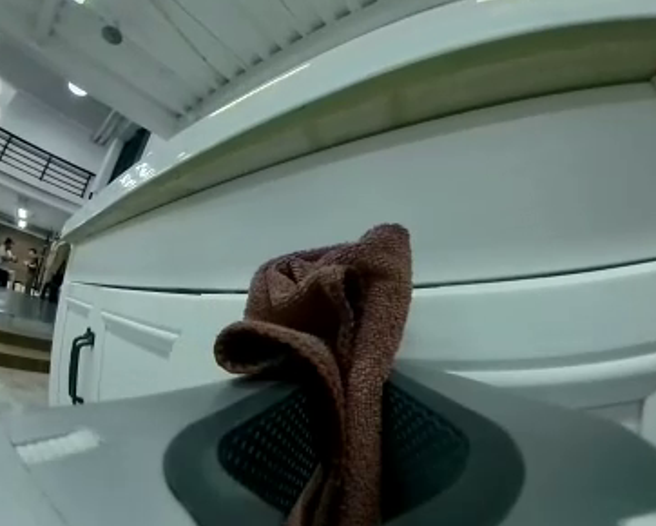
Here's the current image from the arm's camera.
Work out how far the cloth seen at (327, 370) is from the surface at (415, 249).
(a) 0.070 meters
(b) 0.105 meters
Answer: a
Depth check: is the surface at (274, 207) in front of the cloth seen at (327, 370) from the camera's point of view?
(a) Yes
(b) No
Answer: b
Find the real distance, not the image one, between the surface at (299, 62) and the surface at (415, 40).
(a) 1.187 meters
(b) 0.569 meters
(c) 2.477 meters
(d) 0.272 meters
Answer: c
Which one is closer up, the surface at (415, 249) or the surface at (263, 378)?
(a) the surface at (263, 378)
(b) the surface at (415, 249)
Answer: a
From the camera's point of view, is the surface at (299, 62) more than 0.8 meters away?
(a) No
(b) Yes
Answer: b
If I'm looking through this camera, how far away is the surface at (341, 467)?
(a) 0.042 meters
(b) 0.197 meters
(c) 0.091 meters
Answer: c
